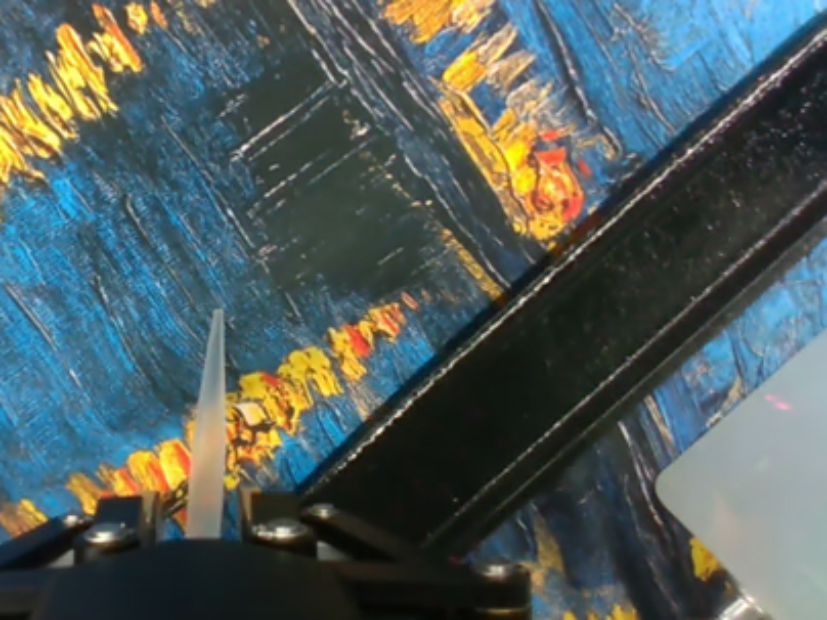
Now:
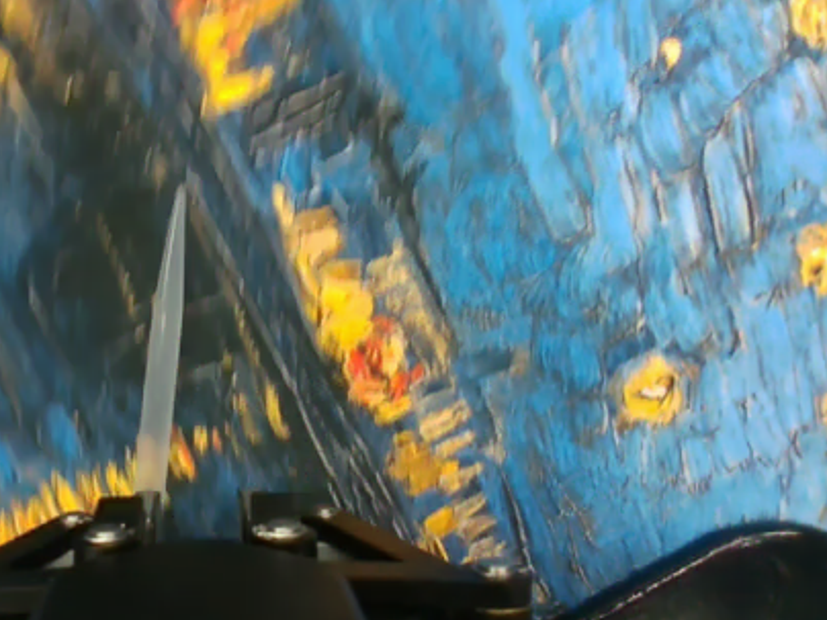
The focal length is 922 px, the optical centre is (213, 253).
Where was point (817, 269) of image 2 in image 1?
out of view
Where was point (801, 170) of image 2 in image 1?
out of view
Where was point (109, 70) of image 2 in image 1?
out of view
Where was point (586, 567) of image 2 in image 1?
[657, 98]
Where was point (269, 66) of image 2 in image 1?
out of view
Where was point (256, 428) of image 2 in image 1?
out of view
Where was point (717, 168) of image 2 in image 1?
out of view
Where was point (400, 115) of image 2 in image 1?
out of view
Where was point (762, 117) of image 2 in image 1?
out of view
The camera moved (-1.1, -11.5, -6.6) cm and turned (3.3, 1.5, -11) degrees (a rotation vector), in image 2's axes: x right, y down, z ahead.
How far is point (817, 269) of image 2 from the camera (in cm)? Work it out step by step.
In image 1: out of view, so can't triangulate
Depth by eye ≈ 30.7 cm
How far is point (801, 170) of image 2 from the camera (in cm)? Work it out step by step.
In image 1: out of view, so can't triangulate
Depth by eye ≈ 29.9 cm
